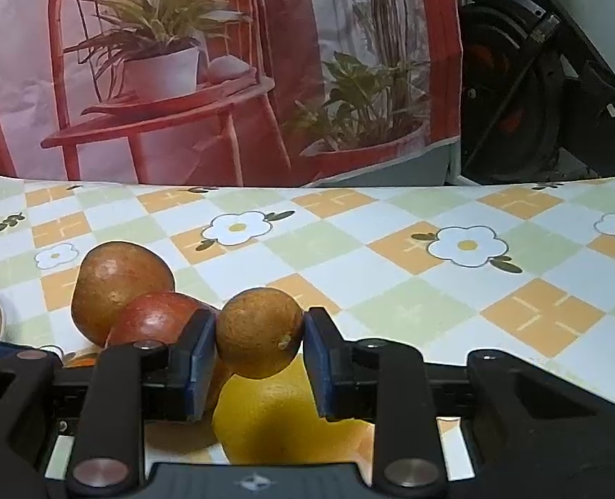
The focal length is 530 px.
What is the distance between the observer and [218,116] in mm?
988

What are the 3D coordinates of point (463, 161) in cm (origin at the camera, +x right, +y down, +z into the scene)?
(42.6, -23.1, 138.8)

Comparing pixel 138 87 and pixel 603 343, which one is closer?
pixel 603 343

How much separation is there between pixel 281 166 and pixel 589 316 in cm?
87.9

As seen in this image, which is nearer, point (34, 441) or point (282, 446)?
point (34, 441)

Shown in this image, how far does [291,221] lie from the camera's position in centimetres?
42.4

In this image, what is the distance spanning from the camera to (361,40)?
3.498 ft

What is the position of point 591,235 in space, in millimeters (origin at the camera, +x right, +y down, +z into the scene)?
(208, -5, 348)

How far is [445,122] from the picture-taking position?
1.262 m

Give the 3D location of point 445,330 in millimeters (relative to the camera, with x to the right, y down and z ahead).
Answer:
(78, 46, 290)

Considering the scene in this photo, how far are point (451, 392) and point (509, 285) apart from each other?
24.4 centimetres

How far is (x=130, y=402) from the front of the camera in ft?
0.252

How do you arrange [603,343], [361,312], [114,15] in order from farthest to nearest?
[114,15] → [361,312] → [603,343]

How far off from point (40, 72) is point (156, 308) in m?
0.749

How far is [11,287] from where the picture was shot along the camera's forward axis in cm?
37.1

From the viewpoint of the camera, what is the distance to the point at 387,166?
1.234 m

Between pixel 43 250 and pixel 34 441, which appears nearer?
pixel 34 441

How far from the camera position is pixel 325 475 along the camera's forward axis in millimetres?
61

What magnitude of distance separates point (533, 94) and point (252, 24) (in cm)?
68.5

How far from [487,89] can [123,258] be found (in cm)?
119.3

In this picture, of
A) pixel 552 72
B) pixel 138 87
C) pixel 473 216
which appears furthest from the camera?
pixel 552 72

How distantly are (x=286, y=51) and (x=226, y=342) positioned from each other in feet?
3.146

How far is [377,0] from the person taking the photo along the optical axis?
3.427 ft
